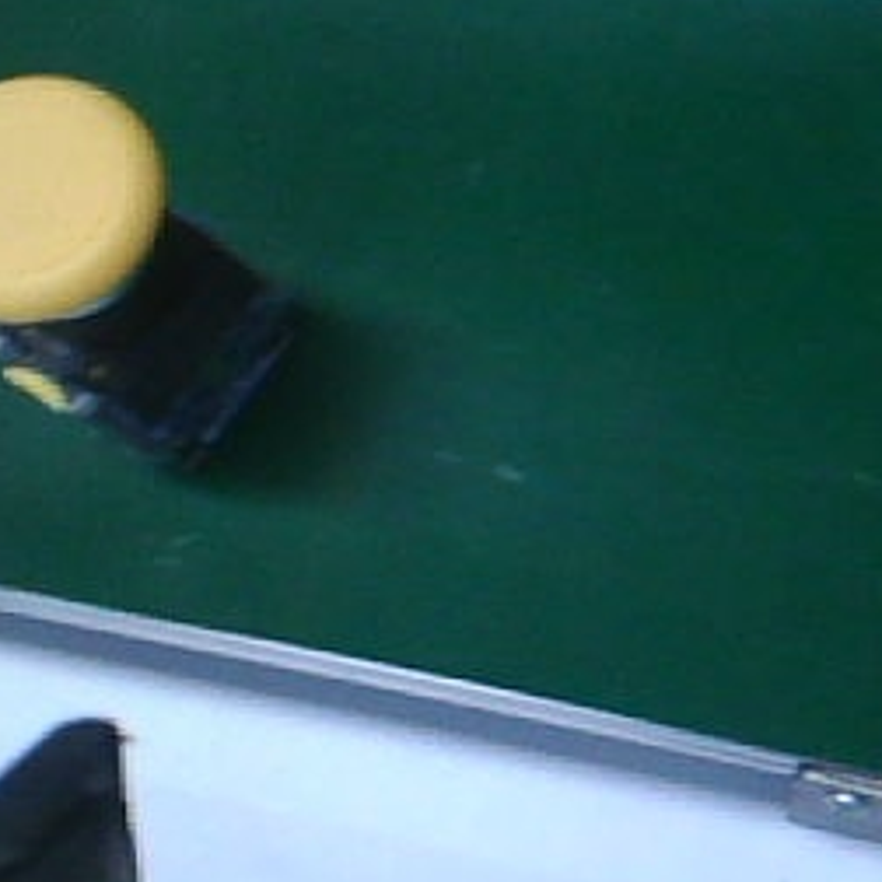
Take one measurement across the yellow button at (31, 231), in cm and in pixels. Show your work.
Physical size ~ 3.5 cm
Opposite edges: (31, 78), (31, 320)
Size in pixels = 320 - 78 = 242 px
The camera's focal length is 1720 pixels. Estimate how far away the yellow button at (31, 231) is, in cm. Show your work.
Distance = focal length * physical size / size in pixels = 1720 * 3.5 / 242 = 24.9 cm
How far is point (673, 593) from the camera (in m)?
0.294
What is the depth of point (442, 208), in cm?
32.1
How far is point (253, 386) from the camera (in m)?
0.300
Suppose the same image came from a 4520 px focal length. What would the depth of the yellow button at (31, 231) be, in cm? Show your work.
Distance = focal length * physical size / size in pixels = 4520 * 3.5 / 242 = 65.4 cm
